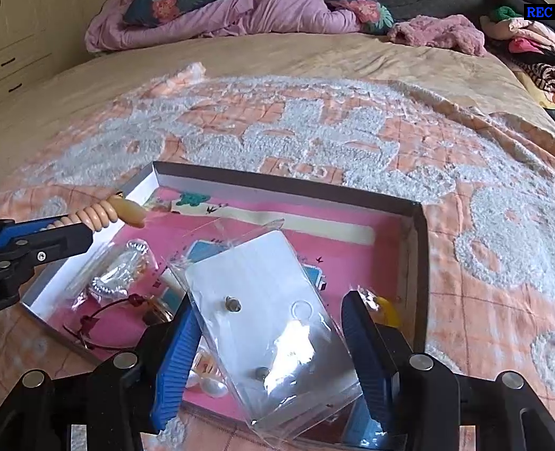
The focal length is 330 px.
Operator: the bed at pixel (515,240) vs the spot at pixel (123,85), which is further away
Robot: The spot at pixel (123,85).
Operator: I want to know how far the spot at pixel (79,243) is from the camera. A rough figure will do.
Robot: 17 cm.
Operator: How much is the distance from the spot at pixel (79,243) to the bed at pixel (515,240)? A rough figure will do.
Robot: 40 cm.
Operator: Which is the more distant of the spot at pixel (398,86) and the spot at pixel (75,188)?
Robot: The spot at pixel (398,86).
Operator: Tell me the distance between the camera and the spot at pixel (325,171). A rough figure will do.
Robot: 40 cm.
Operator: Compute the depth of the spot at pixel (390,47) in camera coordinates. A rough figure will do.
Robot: 103 cm.
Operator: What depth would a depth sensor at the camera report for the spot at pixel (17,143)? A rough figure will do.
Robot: 59 cm.
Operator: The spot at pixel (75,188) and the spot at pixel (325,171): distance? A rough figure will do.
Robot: 33 cm.
